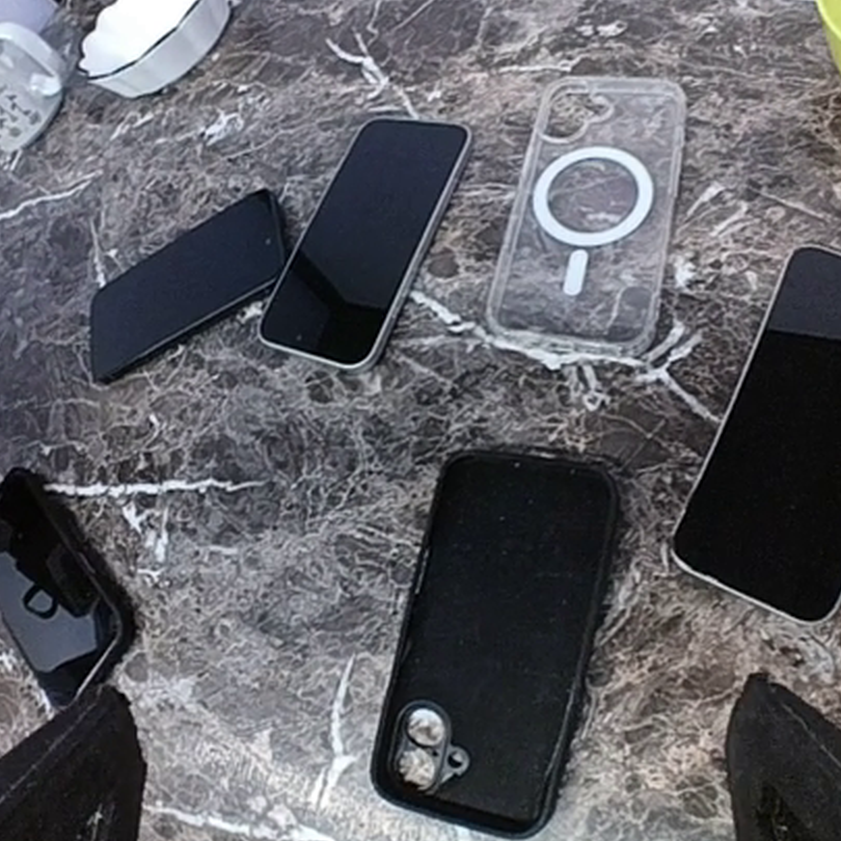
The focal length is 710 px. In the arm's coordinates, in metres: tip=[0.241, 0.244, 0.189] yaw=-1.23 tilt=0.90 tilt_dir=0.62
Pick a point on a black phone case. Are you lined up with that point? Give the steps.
Black phone case: at (505, 601)
Where the gripper would land if it went straight down: (592, 689)
Offset right in the image ≈ -0.033 m
Offset up in the image ≈ 0.037 m
Image right, in the arm's axes = (cos(yaw), sin(yaw)) = (cos(-1.23), sin(-1.23)) = (0.334, -0.942)
Image up, in the arm's axes = (-sin(yaw), cos(yaw)) = (0.942, 0.334)
Move = offset right × image right + offset up × image up = -0.033 × (0.334, -0.942) + 0.037 × (0.942, 0.334) = (0.024, 0.043) m
New position = tip + move = (0.241, 0.244) + (0.024, 0.043) = (0.265, 0.287) m
Distance to move = √(0.024² + 0.043²) = 0.049 m
Lined up (within 0.02 m)? 0.049 ≥ 0.02, so no
